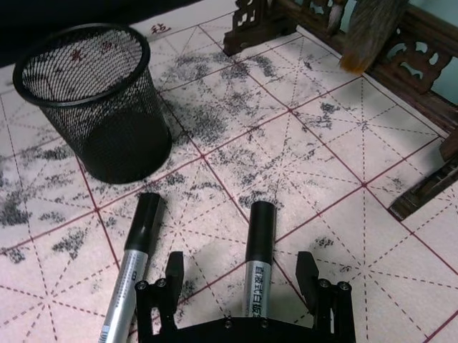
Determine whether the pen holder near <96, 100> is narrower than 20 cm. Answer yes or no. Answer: yes
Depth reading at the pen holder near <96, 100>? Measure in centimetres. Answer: 16.6 cm
